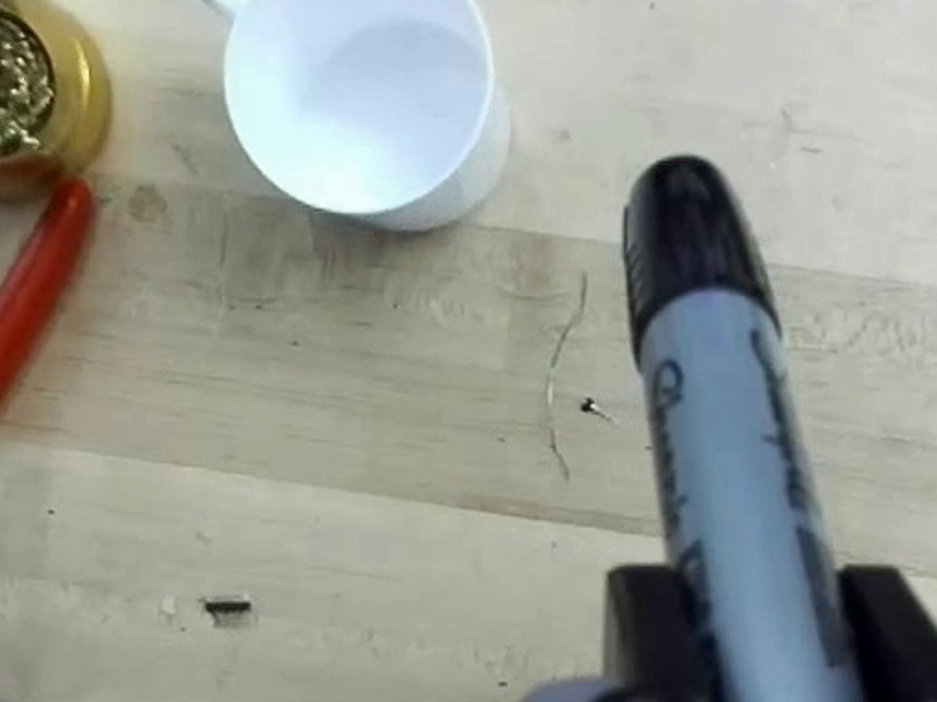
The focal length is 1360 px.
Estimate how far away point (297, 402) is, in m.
0.45
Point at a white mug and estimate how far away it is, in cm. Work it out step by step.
Pixel: (354, 71)
Edge pixels: (229, 114), (491, 49)
Size in the image = sqrt((491 - 229)**2 + (114 - 49)**2) = 270 px
Actual size ~ 7.4 cm
Depth = focal length * actual size / size in the image = 1360 * 7.4 / 270 = 37.3 cm
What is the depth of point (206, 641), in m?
0.46
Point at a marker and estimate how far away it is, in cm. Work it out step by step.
Pixel: (734, 469)
Edge pixels: (665, 532), (814, 496)
Size in the image = sqrt((814 - 665)**2 + (532 - 496)**2) = 153 px
Actual size ~ 1.9 cm
Depth = focal length * actual size / size in the image = 1360 * 1.9 / 153 = 16.9 cm
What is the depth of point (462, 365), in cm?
44.6
